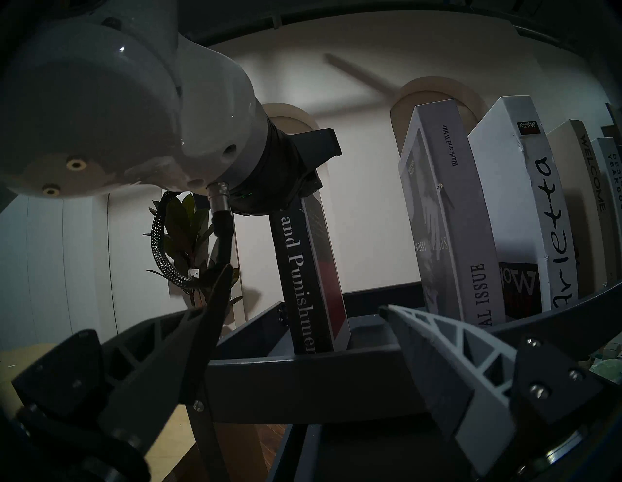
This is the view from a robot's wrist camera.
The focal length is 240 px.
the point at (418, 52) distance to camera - 160.1 cm
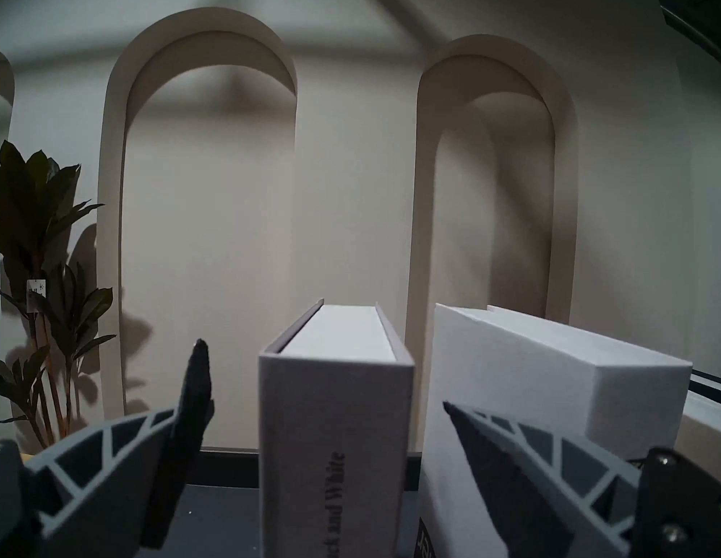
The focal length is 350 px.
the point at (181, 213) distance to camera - 151.8 cm
